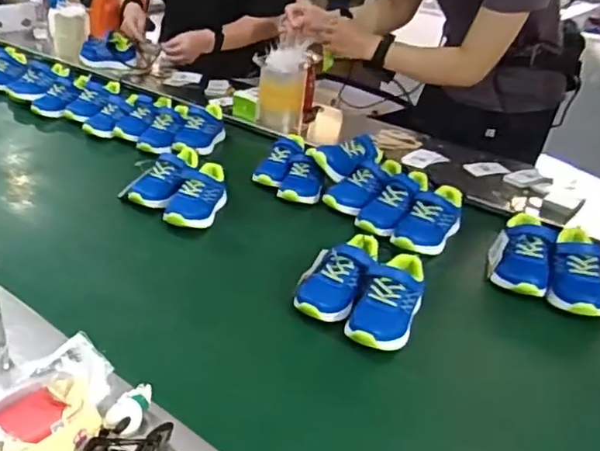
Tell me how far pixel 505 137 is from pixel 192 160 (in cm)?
74.9

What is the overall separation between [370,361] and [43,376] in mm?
429

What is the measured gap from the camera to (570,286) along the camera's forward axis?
931 millimetres

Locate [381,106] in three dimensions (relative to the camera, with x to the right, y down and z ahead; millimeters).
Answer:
(216, -329, 1813)

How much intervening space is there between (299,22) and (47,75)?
0.657m

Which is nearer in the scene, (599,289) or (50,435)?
(50,435)

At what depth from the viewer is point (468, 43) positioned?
1.346 metres

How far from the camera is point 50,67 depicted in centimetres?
157.4

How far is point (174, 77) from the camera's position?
171.0 centimetres

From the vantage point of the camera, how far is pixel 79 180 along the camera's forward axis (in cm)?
116.8

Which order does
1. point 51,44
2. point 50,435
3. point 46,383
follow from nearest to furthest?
point 50,435 < point 46,383 < point 51,44

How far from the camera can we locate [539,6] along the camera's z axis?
4.160 feet

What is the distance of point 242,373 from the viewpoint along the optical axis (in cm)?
86.8

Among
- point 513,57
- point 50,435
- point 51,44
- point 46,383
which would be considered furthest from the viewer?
point 51,44

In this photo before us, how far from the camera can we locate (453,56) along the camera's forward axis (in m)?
1.379

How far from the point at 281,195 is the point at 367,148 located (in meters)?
0.189

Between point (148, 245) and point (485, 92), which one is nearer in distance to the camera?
point (148, 245)

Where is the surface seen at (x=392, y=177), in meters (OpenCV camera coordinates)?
(0.156, -0.082, 1.135)

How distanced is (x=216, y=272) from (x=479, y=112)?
0.856 m

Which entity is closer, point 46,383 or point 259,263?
point 46,383

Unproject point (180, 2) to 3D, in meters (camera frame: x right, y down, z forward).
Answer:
(-0.330, -0.598, 1.659)

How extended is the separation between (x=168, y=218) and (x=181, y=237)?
1.56 inches

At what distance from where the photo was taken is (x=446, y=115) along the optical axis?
1.633 metres
